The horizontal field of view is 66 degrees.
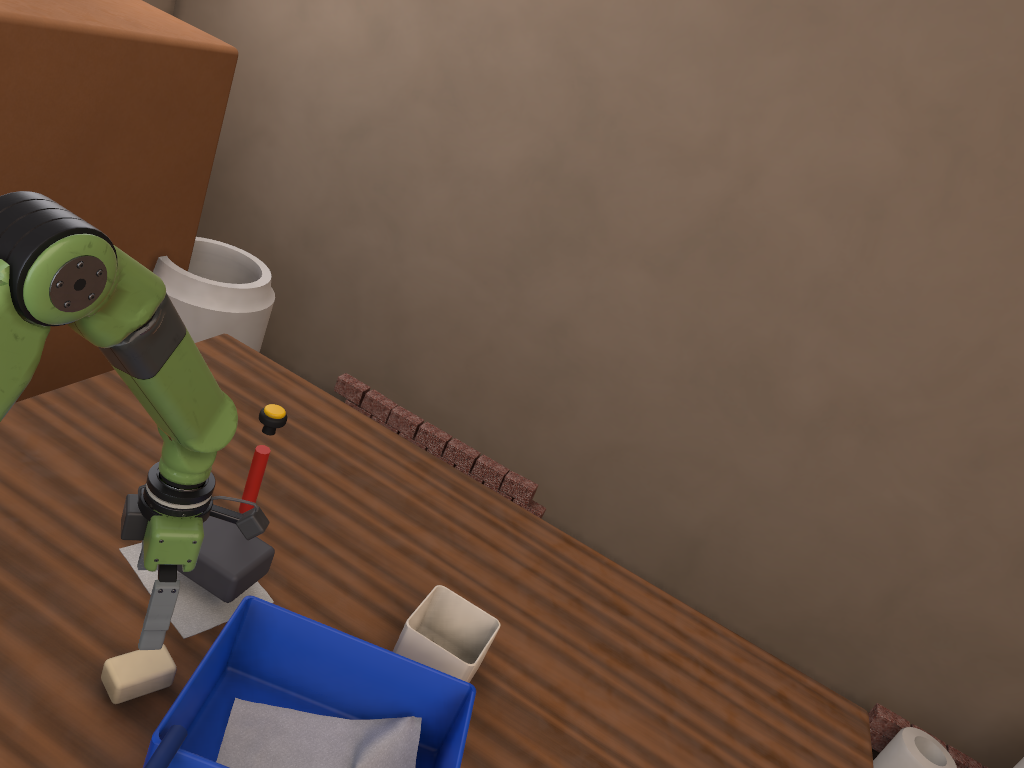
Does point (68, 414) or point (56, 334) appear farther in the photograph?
point (56, 334)

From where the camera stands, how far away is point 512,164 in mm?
2653

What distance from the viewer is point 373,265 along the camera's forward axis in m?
2.948

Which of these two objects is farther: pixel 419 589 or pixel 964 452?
pixel 964 452

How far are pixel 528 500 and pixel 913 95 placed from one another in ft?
5.529

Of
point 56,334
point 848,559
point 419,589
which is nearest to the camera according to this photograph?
point 419,589

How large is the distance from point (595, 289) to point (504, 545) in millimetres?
1412

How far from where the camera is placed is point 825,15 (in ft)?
7.274

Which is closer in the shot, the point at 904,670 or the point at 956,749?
the point at 956,749

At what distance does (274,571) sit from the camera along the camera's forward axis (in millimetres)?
1166

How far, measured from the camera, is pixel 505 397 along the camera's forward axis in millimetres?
2912

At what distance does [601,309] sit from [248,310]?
1.159m

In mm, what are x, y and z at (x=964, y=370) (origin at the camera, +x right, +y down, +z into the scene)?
(1355, -40, 2351)

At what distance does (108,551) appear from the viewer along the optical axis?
3.537ft

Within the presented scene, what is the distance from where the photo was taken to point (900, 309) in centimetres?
236.4

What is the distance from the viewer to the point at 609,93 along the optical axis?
247.9 cm

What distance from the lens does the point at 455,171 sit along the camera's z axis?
8.958 ft

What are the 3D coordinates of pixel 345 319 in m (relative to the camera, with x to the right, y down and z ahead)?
(-0.649, -0.251, 3.059)

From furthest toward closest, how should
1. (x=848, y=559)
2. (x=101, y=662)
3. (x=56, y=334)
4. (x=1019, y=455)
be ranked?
(x=848, y=559)
(x=1019, y=455)
(x=56, y=334)
(x=101, y=662)

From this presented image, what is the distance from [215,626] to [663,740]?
67.0 cm

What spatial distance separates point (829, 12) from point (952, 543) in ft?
5.455

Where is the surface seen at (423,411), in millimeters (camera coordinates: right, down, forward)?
(-344, 107, 3054)

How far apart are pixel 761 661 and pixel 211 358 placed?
47.99 inches
